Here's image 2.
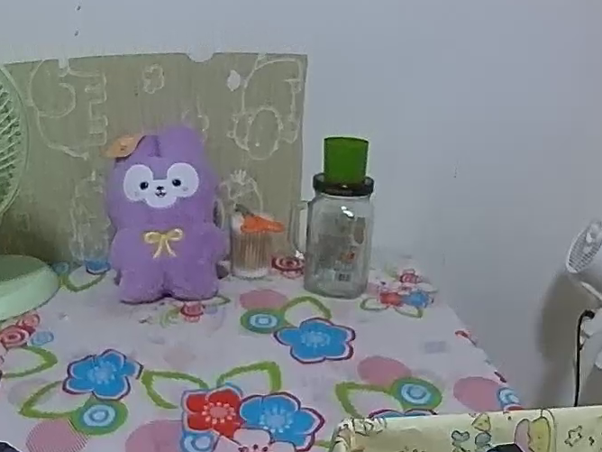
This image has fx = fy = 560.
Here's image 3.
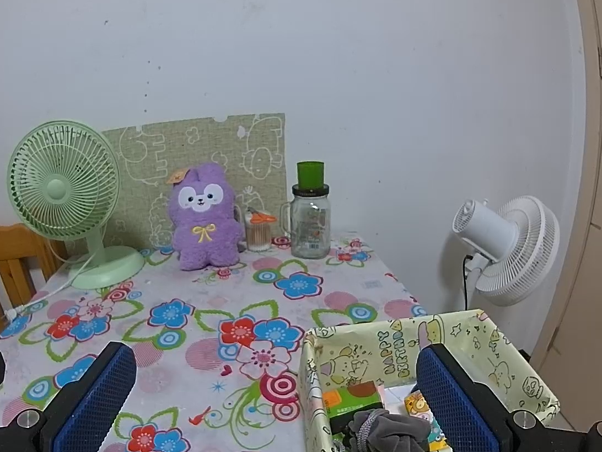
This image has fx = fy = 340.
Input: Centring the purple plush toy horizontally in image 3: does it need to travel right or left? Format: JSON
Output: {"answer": "right"}
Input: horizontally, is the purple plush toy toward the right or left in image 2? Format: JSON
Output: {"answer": "left"}
